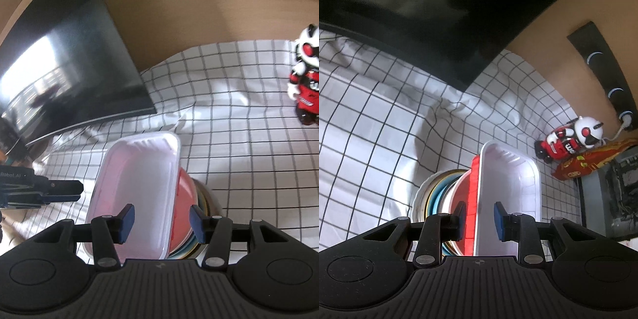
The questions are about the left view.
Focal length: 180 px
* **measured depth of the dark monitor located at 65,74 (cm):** 37.7
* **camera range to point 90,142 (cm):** 56.9
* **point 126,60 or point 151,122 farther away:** point 151,122
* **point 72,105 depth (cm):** 46.1
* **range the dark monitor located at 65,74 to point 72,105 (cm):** 10.5
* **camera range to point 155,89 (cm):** 45.7
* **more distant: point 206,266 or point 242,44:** point 242,44
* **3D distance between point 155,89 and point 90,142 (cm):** 27.4
